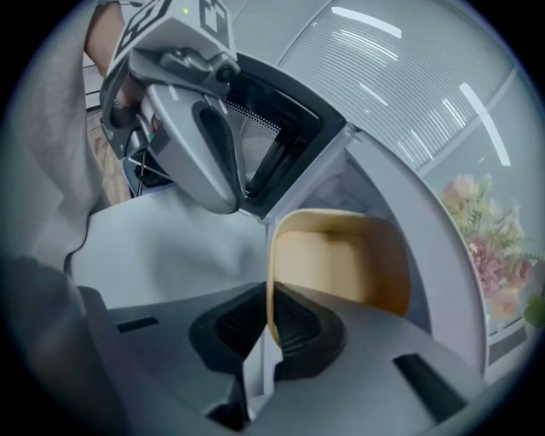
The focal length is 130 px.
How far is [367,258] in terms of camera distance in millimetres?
137

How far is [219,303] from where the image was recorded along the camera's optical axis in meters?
0.064

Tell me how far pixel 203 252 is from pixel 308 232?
0.566 ft

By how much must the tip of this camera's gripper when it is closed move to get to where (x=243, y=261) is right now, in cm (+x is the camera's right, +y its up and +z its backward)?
(-4.8, -2.9, -11.7)

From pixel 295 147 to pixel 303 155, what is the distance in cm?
1.6

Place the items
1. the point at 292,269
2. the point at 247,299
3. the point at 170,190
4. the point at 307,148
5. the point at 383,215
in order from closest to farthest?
1. the point at 247,299
2. the point at 292,269
3. the point at 307,148
4. the point at 170,190
5. the point at 383,215

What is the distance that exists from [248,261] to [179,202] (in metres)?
0.177

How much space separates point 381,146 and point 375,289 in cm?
16.4

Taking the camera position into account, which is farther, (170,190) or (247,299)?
(170,190)

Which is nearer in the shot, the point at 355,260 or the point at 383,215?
the point at 355,260

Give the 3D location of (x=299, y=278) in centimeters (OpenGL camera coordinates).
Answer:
(2.9, -6.9, -13.3)

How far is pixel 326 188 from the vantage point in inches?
9.04

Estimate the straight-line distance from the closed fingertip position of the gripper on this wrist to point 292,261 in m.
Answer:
0.041

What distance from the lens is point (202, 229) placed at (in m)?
0.216

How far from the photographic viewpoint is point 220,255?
0.209m

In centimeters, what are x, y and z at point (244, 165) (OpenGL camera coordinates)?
(-2.9, 5.2, -12.3)

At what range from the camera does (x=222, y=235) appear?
23.0cm

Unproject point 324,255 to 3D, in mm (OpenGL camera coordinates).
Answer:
(59, -44, -140)

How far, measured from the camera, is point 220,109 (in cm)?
9.5

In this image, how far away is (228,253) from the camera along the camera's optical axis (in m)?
0.218

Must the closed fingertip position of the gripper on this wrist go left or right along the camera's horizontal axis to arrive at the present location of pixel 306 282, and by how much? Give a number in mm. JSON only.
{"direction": "right", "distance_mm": 44}

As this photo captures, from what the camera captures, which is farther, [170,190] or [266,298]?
[170,190]

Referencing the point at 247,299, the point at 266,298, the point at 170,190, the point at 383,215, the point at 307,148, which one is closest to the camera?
the point at 247,299

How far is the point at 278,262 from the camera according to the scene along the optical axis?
0.134m

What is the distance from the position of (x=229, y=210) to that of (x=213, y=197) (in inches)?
0.63

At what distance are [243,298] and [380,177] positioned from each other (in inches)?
5.57

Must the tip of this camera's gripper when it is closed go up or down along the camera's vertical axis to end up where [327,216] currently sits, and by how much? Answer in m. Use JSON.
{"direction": "up", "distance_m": 0.053}
